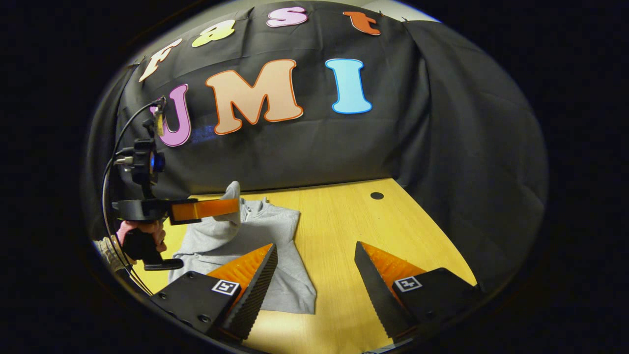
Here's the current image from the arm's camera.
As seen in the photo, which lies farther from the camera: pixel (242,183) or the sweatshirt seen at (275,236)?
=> Pixel (242,183).
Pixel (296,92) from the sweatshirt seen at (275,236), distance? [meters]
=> 0.607 m.
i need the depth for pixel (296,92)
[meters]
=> 0.545 m.
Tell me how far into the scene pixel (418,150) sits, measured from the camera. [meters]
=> 0.698 m.
